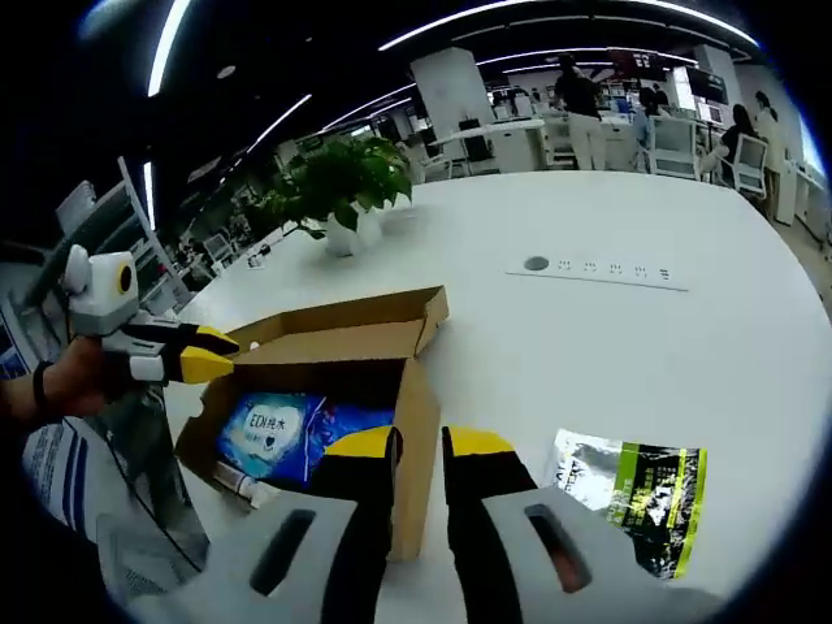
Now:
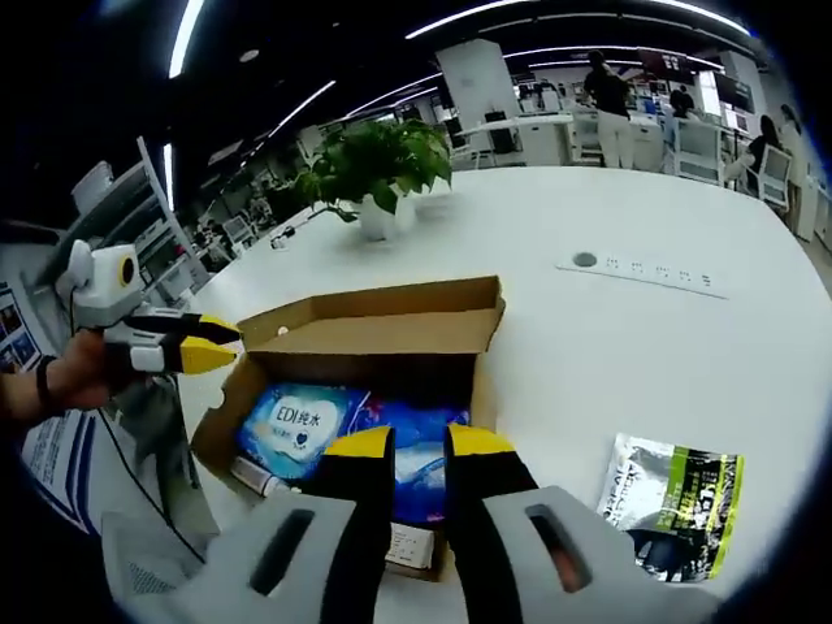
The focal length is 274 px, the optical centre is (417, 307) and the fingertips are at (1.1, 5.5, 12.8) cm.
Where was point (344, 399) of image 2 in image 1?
[304, 405]
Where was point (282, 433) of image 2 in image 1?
[254, 438]
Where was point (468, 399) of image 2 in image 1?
[395, 401]
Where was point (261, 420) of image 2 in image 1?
[237, 427]
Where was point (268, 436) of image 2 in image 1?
[242, 441]
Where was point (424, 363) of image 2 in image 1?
[371, 369]
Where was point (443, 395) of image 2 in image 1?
[387, 398]
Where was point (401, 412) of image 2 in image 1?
[352, 414]
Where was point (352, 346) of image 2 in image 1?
[314, 356]
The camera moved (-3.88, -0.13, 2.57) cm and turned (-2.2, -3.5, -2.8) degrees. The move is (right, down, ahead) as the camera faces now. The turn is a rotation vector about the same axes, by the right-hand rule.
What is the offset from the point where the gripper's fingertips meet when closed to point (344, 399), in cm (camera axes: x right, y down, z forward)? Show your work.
Match in image 1: (304, 405)
Lens distortion: too large to triangulate
Depth by eye ≈ 25.9 cm
Right of the camera ≈ -7.3 cm
Down from the camera ≈ 9.3 cm
From the fingertips = (right, down, depth) − fingertips = (-7.3, 9.3, 25.9) − (1.1, 5.5, 12.8) = (-8.4, 3.8, 13.1) cm
Between the fingers? no
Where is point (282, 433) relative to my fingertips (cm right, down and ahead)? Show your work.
Match in image 1: (254, 438)
Lens distortion: too large to triangulate
Depth by eye ≈ 25.5 cm
Right of the camera ≈ -14.9 cm
Down from the camera ≈ 14.1 cm
From the fingertips = (right, down, depth) − fingertips = (-14.9, 14.1, 25.5) − (1.1, 5.5, 12.8) = (-16.0, 8.6, 12.7) cm
Between the fingers? no
